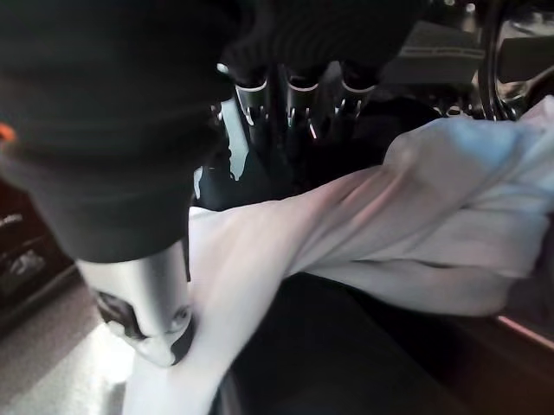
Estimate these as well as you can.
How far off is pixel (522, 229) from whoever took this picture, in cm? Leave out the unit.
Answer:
11.8
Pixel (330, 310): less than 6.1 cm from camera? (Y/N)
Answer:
N
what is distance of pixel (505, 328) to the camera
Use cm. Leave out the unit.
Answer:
11.4
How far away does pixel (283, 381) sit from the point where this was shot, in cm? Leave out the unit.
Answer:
11.1
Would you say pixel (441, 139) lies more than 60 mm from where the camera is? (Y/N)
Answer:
Y
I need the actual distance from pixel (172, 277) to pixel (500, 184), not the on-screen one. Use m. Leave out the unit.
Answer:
0.139
